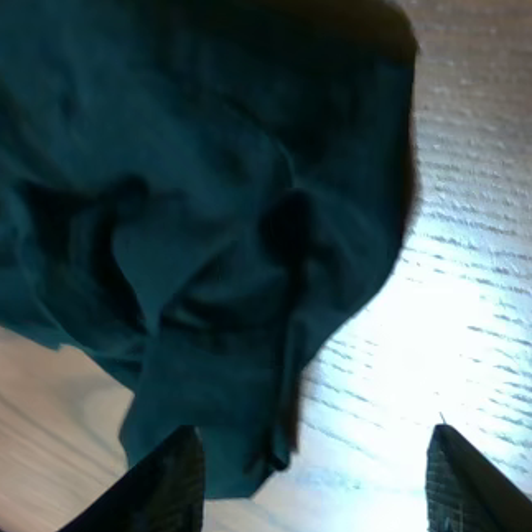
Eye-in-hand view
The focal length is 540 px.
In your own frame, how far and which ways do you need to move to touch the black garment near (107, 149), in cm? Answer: Left by 6.7 centimeters, up by 3.6 centimeters, forward by 9.7 centimeters
